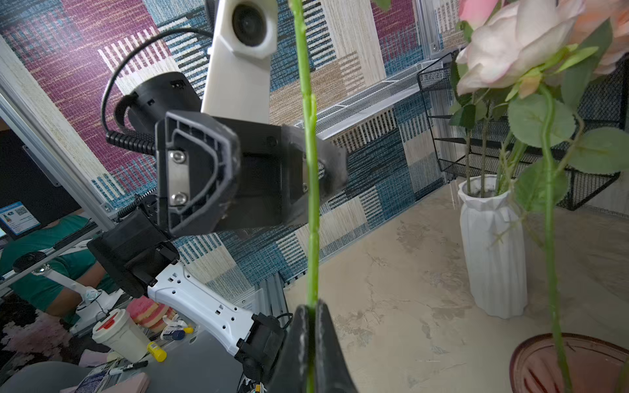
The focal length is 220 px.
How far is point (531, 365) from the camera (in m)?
0.186
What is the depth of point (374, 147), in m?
0.745
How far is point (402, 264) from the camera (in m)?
0.583
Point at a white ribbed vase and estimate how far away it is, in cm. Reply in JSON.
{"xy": [490, 245], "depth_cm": 33.9}
